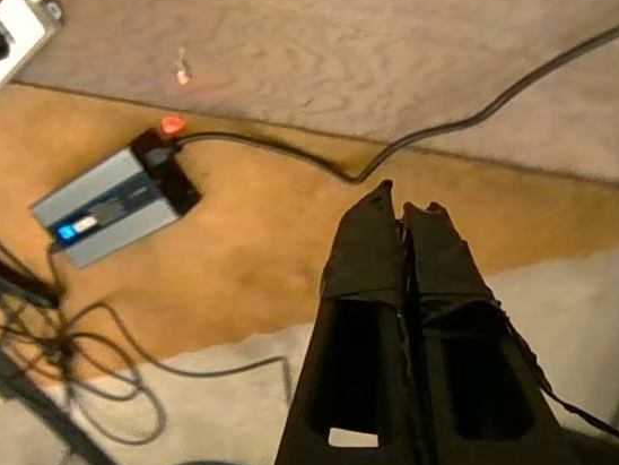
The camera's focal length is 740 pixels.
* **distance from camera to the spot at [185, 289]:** 99.8 cm
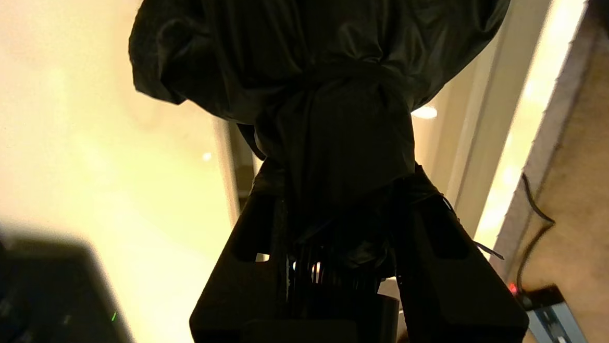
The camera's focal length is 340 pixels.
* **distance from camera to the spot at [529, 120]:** 23.8 cm
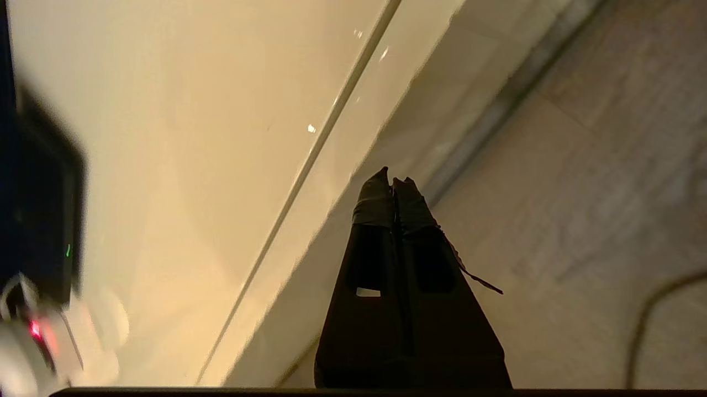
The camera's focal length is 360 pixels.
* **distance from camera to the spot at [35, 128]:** 26.2 cm
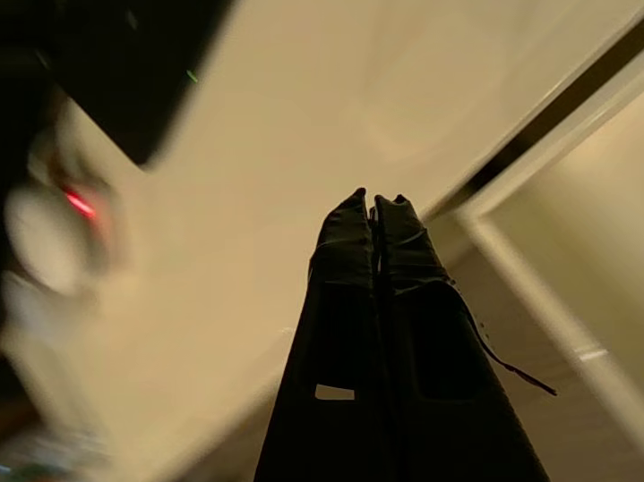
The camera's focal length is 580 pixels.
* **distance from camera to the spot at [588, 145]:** 33.1 cm
